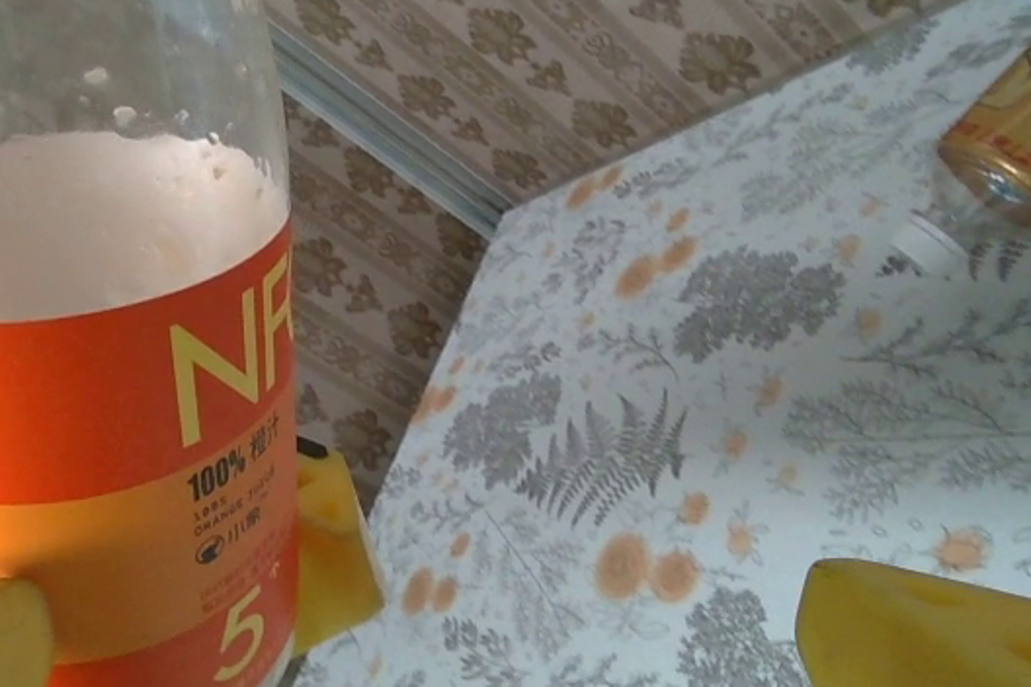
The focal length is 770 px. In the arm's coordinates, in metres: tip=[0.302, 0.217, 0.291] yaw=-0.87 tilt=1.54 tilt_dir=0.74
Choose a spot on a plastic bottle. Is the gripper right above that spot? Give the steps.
Plastic bottle: at (36, 174)
Going straight down, the gripper lands at: (421, 602)
Offset right in the picture ≈ 0.018 m, ignoring height (the point only appears left of the landing spot because of the viewpoint)
Offset up in the picture ≈ 0.009 m
Picture right, in the arm's axes = (cos(yaw), sin(yaw)) = (cos(-0.87), sin(-0.87)) = (0.645, -0.764)
Picture up, in the arm's axes = (-sin(yaw), cos(yaw)) = (0.764, 0.645)
Move = offset right × picture right + offset up × picture up = 0.018 × (0.645, -0.764) + 0.009 × (0.764, 0.645) = (0.018, -0.008) m
Target = tip + move = (0.302, 0.217) + (0.018, -0.008) = (0.320, 0.209) m
Distance to move = √(0.018² + (-0.008)²) = 0.01970 m
Lined up (within 0.02 m)? 0.01970 < 0.02, so yes
